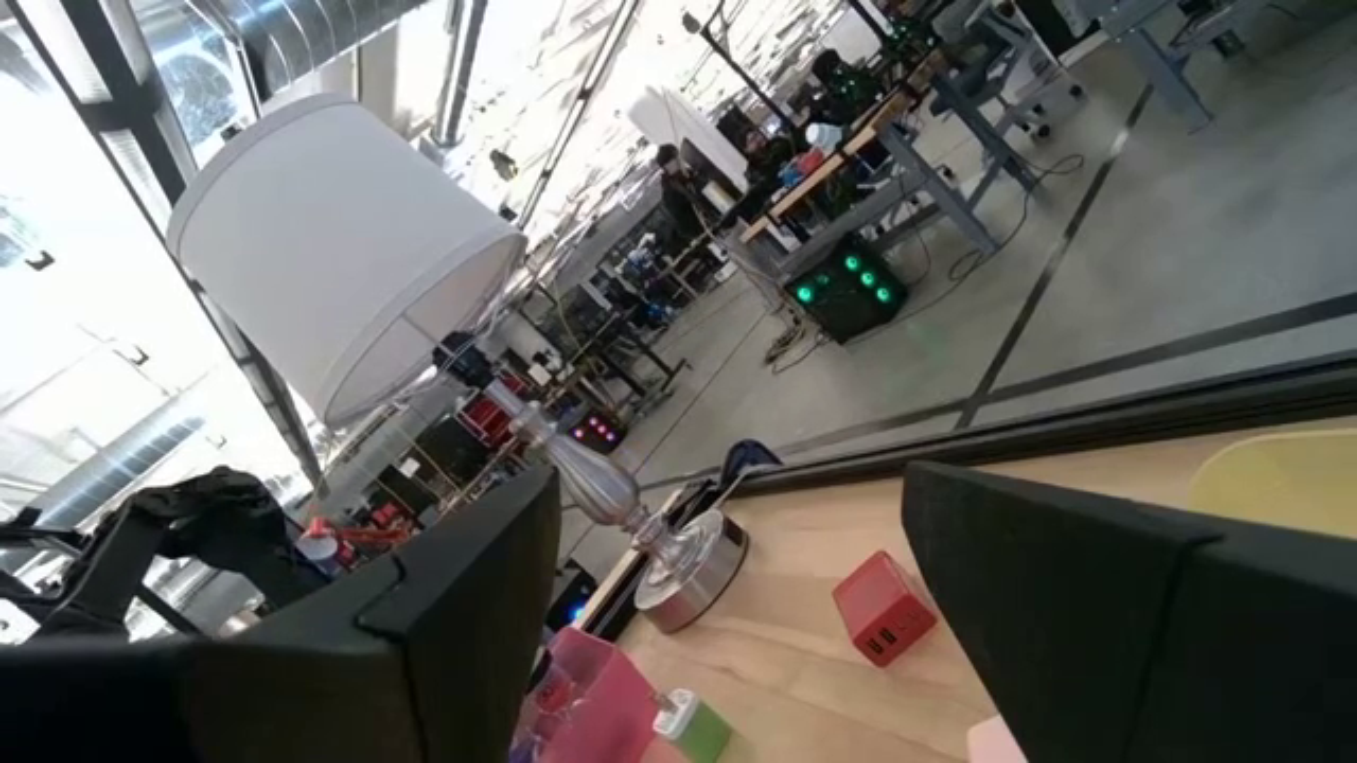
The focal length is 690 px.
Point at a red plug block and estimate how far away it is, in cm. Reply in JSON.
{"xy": [887, 617], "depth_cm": 39.2}
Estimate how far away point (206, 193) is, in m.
0.55
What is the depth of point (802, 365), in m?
4.02
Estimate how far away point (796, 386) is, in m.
3.82
